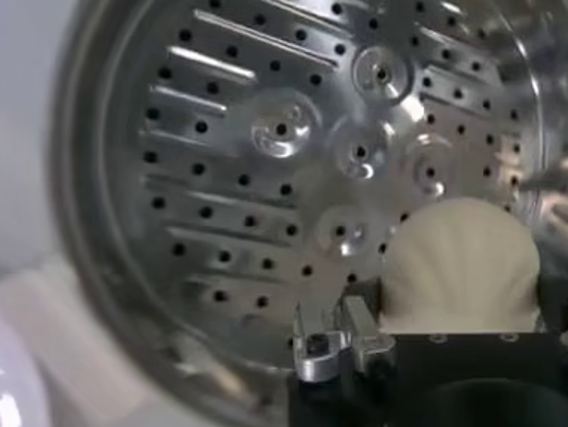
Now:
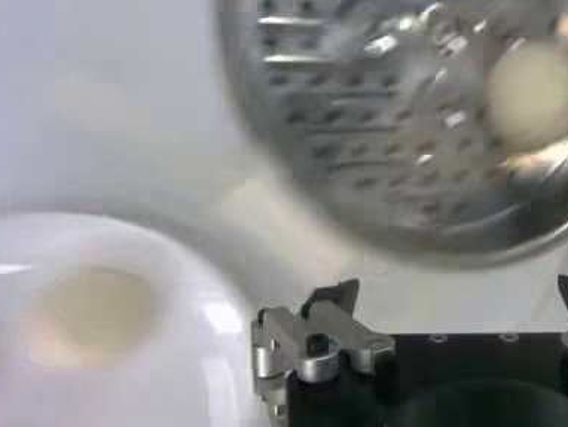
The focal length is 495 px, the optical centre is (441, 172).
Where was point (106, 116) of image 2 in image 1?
out of view
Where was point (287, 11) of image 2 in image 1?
[186, 86]
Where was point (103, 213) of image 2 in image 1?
out of view
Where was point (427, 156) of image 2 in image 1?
[305, 282]
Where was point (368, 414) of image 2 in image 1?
on the gripper
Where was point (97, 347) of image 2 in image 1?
out of view
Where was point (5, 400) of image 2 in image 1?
out of view
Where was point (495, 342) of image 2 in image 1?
on the gripper
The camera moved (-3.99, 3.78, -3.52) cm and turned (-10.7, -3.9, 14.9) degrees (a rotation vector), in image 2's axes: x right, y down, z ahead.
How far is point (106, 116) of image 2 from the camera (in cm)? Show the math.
Match in image 1: out of view, so can't triangulate
Depth ≈ 39.6 cm
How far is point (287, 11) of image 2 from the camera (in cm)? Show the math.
Match in image 1: (186, 86)
Lens distortion: small
With the camera's turn undone = (186, 86) rotated by (10.7, 3.9, -14.9) degrees = (193, 58)
Disparity in x = 193 − 287 = -94 px
Pixels from centre = 193 − 441 = -248 px
Depth = (focal length × move right − pixels from centre × move ahead) ÷ disparity = (495 × (-3.99) − (-248) × (-3.52)) ÷ (-94) = (-1975.05 − 872.96) ÷ (-94) = -2848.01 ÷ (-94) = 30.3 cm
